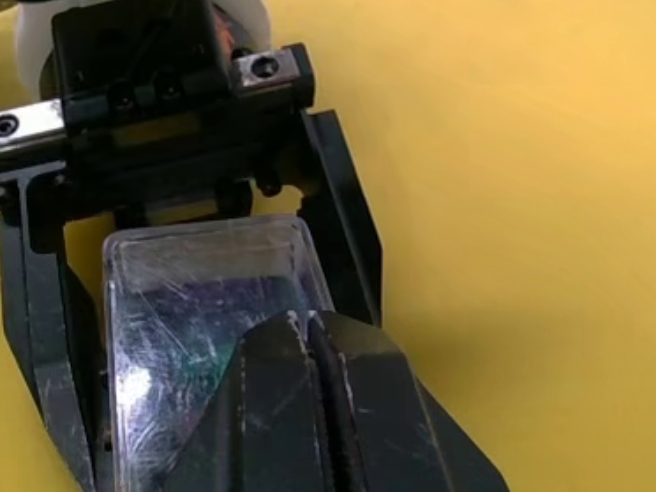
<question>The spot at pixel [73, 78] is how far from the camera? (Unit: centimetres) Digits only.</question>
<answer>14.0</answer>
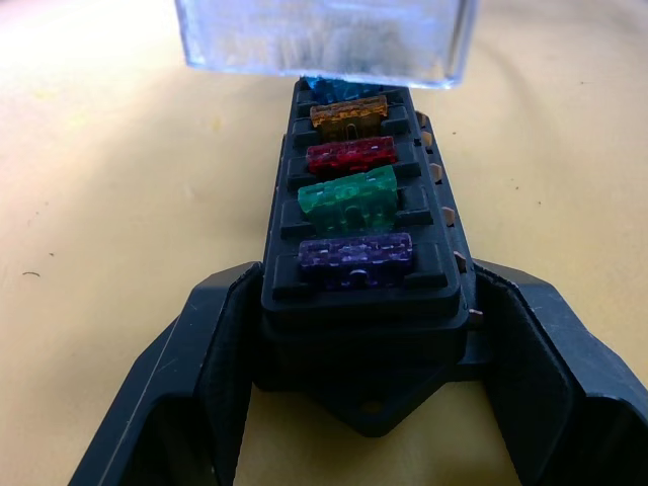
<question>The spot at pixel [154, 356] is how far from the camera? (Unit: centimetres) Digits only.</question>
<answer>6.2</answer>
